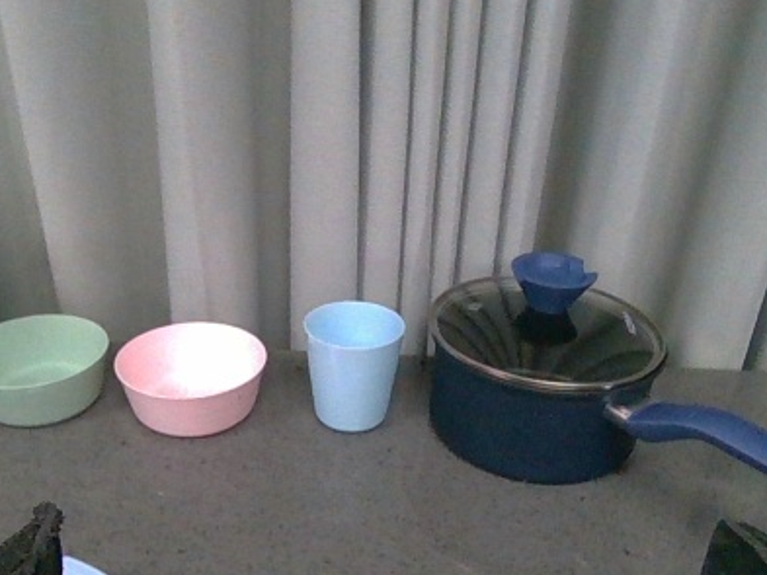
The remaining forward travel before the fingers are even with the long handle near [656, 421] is 31.9 cm.
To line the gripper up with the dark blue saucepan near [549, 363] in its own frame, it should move 14.9 cm right and 18.8 cm down.
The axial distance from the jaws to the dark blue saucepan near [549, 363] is 37.7 cm.
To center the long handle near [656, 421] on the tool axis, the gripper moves 20.1 cm right and 19.7 cm down.
